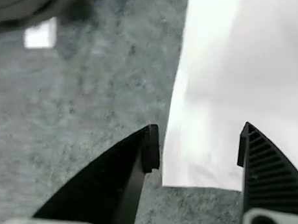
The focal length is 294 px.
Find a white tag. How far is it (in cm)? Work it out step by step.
Location: (39, 34)
Edges: (40, 23), (40, 48)
Size in the image = 48 − 23 = 25 px
True size ≈ 1.1 cm
Depth = focal length × true size ÷ size in the image = 294 × 1.1 ÷ 25 = 12.9 cm
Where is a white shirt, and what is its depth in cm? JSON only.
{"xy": [267, 50], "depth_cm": 15.2}
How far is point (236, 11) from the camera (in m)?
0.144
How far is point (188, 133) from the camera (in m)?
0.174
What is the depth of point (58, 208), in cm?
8.1
